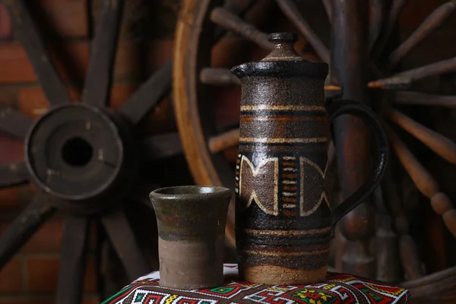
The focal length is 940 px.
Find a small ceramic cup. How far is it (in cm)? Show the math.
Location: (191, 235)
Endpoints: (191, 185), (191, 289)
Size in the image = 289 - 185 = 104 px
Physical size ≈ 10.8 cm
Distance = focal length × physical size / size in the image = 940 × 10.8 / 104 = 97.6 cm
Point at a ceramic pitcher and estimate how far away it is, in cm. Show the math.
Location: (289, 167)
Endpoints: (286, 283), (293, 35)
Size in the image = √((293 - 286)² + (283 - 35)²) = 248 px
Physical size ≈ 26.7 cm
Distance = focal length × physical size / size in the image = 940 × 26.7 / 248 = 101.2 cm
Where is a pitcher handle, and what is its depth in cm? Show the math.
Location: (381, 160)
Endpoints: (332, 233), (359, 102)
Size in the image = √((359 - 332)² + (233 - 102)²) = 134 px
Physical size ≈ 15.1 cm
Distance = focal length × physical size / size in the image = 940 × 15.1 / 134 = 105.9 cm
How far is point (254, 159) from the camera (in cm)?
102.0
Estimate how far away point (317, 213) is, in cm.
102.0
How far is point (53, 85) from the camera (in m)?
1.549
